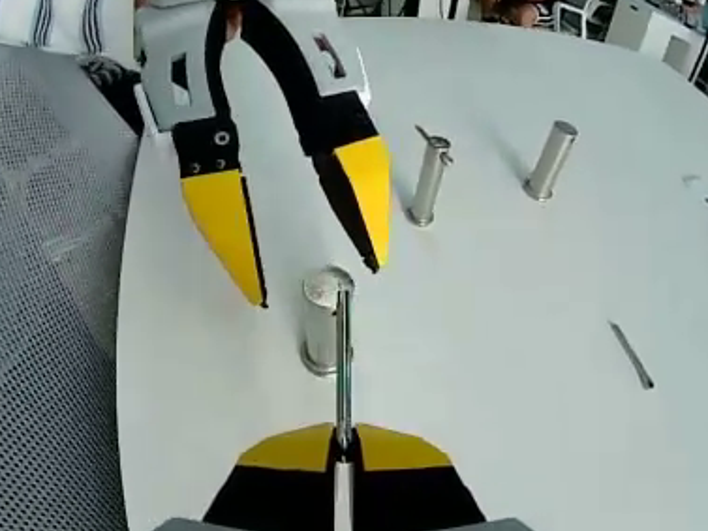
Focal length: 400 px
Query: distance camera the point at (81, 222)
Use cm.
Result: Looking through the camera, the point at (81, 222) is about 23.7 cm away.
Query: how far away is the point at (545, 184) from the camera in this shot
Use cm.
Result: The depth of the point at (545, 184) is 28.1 cm.
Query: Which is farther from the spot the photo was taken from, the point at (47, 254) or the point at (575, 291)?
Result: Seen from the camera, of the point at (47, 254) and the point at (575, 291) the further one is the point at (575, 291).
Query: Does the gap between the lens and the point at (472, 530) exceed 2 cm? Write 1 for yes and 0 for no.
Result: 1
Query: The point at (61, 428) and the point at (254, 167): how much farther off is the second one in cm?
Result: With the point at (61, 428) set to zero depth, the point at (254, 167) sits at 12.7 cm.
